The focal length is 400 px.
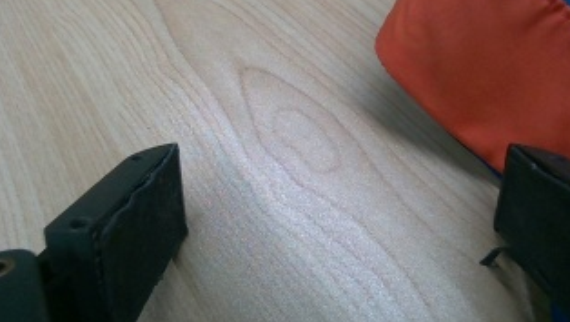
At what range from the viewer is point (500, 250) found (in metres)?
0.094

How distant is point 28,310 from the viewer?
0.052 m

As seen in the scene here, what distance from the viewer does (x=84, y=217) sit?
0.205 ft

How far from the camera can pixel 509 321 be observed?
0.088 meters

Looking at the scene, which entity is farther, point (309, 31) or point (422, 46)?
point (309, 31)

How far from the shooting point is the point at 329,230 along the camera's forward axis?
0.328ft

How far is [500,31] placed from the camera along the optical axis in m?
0.083

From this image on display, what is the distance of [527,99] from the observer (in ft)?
0.278

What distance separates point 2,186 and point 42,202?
13 mm

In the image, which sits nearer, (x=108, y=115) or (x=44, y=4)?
(x=108, y=115)

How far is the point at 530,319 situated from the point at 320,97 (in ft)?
0.254

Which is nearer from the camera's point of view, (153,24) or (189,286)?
(189,286)

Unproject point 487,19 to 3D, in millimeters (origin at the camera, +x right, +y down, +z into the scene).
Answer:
(45, -31, 83)

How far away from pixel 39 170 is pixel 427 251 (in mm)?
106

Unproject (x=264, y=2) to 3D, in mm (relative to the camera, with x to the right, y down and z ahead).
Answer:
(-7, -56, 137)

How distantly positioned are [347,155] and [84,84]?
84mm

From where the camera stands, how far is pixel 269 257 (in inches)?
3.85

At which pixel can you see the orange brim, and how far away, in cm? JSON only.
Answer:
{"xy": [538, 59], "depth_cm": 8.1}
